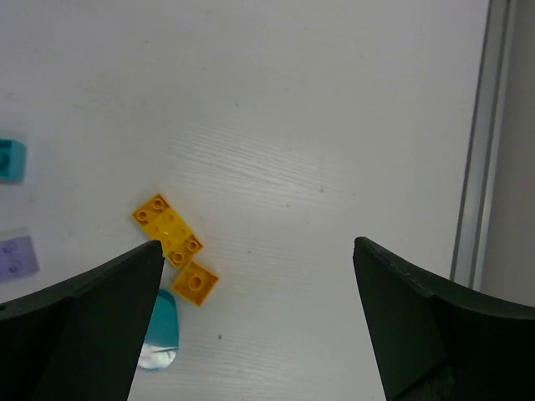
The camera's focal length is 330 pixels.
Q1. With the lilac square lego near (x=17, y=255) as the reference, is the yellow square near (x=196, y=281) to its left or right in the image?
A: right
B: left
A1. A

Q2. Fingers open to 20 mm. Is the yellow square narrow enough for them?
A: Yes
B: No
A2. B

